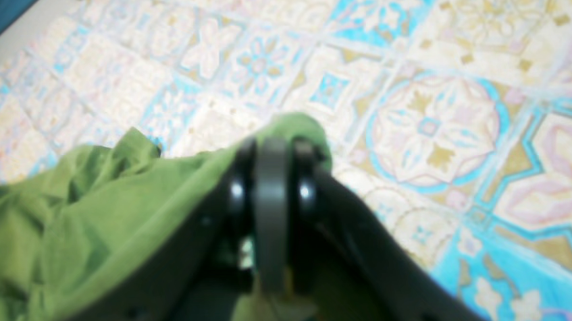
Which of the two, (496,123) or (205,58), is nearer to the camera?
(496,123)

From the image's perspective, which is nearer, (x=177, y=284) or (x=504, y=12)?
(x=177, y=284)

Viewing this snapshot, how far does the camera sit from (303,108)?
0.304 meters

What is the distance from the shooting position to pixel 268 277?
9.7 cm

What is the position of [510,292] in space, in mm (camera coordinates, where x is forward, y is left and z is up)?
(185, -114, -67)

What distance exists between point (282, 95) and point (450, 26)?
13.6cm

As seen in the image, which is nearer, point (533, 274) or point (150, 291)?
point (150, 291)

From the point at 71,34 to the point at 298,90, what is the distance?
1.699 ft

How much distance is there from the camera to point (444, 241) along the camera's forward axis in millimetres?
210

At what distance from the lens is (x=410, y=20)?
0.935ft

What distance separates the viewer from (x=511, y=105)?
8.78 inches

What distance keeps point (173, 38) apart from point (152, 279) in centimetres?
43.5

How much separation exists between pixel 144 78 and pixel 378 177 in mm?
329

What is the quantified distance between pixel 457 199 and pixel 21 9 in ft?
3.295

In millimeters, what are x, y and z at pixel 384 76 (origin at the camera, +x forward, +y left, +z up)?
(277, -72, 61)

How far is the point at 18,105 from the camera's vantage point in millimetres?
638

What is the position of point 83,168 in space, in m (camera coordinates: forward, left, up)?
(0.383, 0.212, -0.009)

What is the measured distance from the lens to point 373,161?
0.253 meters

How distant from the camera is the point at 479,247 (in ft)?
0.658

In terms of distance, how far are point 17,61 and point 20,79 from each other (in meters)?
0.080

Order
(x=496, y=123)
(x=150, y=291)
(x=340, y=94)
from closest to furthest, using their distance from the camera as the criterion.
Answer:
(x=150, y=291), (x=496, y=123), (x=340, y=94)

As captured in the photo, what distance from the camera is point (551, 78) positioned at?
21.8 cm

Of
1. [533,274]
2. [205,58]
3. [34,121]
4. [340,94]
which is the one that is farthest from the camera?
[34,121]
